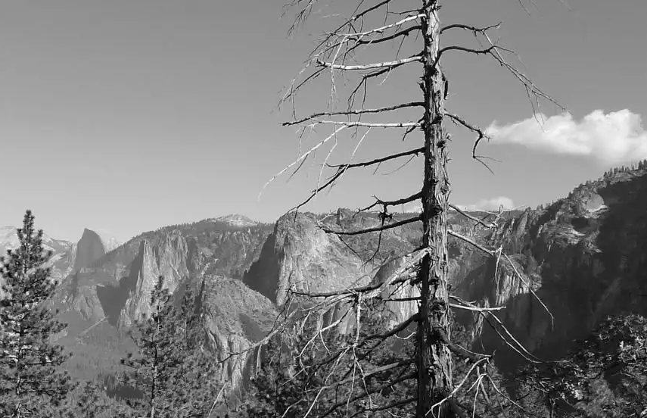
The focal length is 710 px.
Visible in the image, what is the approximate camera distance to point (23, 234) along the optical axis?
27.3 meters

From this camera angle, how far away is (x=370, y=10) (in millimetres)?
6783

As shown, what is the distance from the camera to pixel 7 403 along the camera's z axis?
23.9 meters

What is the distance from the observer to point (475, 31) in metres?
6.89

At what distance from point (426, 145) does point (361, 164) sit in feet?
1.94

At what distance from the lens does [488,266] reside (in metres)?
7.71

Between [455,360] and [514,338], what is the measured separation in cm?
80

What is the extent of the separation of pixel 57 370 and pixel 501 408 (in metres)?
24.4

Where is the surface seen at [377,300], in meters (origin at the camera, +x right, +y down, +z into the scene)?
(0.43, 0.81, 6.34)

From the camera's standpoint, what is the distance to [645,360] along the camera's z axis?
1098cm

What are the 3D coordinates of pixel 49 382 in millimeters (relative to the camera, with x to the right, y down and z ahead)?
(-10939, 6927, 26291)

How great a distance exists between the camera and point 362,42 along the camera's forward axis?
665 centimetres

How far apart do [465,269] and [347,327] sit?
3737mm

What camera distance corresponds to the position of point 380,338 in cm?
549

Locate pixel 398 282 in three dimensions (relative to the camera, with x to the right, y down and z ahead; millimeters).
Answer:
(615, 671, 6471)

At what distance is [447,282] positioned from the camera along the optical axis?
6.74 meters

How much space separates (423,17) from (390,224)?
6.32ft

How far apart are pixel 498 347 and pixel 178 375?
26587 millimetres
